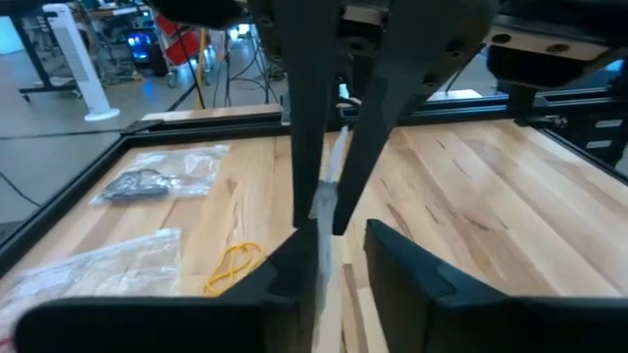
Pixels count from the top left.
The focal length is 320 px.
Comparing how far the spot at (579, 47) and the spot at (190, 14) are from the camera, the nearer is the spot at (579, 47).
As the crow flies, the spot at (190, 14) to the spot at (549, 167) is 49.7 cm.
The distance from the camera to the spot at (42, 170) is 227.5 cm.
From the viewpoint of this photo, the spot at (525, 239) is 33.1 cm away.
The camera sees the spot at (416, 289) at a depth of 6.6 cm.
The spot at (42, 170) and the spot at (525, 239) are 294.2 cm apart.
